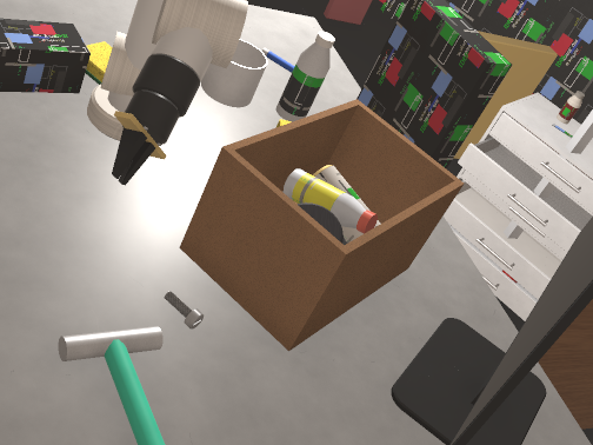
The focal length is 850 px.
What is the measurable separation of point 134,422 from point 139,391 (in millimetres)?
35

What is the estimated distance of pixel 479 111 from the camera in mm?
1285

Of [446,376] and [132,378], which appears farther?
[446,376]

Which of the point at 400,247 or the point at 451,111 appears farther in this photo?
the point at 451,111

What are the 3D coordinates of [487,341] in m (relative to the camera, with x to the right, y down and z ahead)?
(0.269, 0.168, 1.197)

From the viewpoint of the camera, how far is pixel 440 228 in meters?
1.39

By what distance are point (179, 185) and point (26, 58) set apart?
0.902 ft

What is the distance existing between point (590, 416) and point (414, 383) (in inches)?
62.72

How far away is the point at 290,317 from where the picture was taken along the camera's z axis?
102.6 centimetres

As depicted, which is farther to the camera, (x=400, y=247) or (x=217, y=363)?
(x=400, y=247)

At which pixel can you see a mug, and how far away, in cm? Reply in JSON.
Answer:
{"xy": [235, 78], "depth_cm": 138.1}

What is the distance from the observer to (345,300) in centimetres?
109.5

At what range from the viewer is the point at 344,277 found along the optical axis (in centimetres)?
100.8

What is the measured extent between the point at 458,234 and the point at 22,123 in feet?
6.36

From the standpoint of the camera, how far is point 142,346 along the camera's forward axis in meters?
0.94

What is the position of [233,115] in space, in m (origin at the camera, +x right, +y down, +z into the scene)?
(-0.103, -0.175, 1.397)

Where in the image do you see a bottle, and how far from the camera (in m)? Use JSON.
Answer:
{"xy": [330, 200], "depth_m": 1.105}

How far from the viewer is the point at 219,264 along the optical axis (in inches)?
42.18

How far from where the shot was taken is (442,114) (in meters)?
1.28

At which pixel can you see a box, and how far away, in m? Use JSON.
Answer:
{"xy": [32, 55], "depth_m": 1.187}
